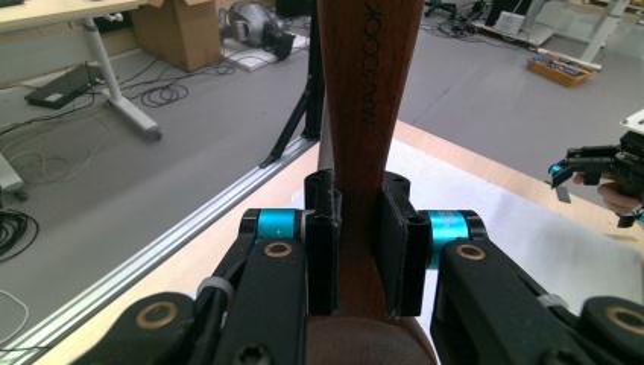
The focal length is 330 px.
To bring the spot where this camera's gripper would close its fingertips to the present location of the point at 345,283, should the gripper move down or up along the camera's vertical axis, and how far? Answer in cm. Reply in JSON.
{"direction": "down", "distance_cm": 2.7}

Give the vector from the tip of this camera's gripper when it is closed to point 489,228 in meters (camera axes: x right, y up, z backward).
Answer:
(0.268, -0.069, -0.431)

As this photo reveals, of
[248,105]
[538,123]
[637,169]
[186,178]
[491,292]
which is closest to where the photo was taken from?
[491,292]

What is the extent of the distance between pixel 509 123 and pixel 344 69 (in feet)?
7.60

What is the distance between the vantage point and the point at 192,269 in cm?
45.1

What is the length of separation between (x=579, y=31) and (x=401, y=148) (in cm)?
410.4

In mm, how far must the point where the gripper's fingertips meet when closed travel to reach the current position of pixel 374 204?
18

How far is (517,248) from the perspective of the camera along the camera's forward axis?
20.47 inches

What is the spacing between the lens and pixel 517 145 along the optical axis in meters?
1.89

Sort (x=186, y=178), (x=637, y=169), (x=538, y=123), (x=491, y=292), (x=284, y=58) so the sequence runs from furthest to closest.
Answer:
(x=284, y=58)
(x=538, y=123)
(x=186, y=178)
(x=637, y=169)
(x=491, y=292)

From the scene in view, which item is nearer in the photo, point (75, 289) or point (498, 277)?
point (498, 277)

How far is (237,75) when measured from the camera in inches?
85.36

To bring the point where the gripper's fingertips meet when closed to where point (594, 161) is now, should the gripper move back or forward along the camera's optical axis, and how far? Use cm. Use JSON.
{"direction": "forward", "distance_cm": 34.8}

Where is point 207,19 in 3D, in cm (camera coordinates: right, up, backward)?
(-72.3, 102.8, -206.3)

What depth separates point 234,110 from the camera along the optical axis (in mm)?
1875

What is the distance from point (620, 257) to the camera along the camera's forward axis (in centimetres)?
52.6

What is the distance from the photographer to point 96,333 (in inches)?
15.20

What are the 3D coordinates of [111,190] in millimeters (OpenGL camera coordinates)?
(-875, -35, -1362)

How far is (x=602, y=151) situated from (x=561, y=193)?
0.617 ft

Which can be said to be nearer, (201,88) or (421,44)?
(201,88)

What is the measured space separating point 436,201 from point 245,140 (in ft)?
4.20

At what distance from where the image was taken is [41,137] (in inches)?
61.52

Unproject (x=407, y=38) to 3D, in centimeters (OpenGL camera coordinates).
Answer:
(1.8, 3.1, -7.0)

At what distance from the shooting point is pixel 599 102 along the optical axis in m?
2.37

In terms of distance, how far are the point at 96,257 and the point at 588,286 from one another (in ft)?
4.44

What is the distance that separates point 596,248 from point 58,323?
1.35 metres

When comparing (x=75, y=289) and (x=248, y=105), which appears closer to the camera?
(x=75, y=289)
